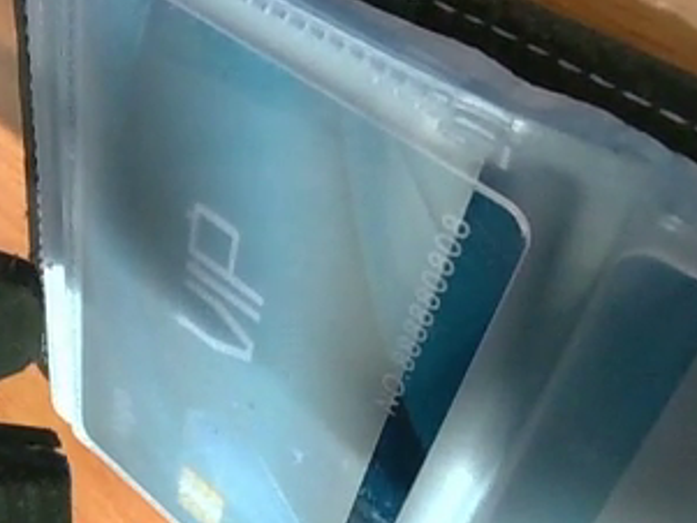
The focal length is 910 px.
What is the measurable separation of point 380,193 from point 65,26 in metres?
0.043

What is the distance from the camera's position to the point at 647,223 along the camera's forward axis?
6.7 cm

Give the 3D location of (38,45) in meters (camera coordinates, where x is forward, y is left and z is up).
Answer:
(0.103, 0.036, 0.025)

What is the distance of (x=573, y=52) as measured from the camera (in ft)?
0.231

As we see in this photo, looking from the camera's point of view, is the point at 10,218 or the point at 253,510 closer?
the point at 253,510

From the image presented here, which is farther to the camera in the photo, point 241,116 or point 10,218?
point 10,218

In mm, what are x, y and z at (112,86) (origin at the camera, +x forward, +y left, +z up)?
(97, 26, 19)

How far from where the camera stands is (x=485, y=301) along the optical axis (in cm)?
8.0

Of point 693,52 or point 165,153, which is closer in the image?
point 693,52

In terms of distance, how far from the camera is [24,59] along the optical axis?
0.110 meters

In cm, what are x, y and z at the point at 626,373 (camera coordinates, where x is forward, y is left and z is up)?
(7.4, -2.2, -0.9)

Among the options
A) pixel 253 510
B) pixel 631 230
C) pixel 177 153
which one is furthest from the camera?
pixel 253 510

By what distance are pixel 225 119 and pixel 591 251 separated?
37 mm

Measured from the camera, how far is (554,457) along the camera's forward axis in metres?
0.083

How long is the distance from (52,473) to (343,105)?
48 mm

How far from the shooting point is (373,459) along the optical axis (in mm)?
100

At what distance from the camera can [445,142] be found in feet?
0.244

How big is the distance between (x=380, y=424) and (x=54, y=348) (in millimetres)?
65

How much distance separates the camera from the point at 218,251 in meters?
0.099

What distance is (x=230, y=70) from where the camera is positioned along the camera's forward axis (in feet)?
0.279

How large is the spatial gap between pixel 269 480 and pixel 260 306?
0.092ft

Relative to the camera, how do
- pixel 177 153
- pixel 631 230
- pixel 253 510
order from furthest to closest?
pixel 253 510
pixel 177 153
pixel 631 230

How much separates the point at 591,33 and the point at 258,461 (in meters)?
0.068
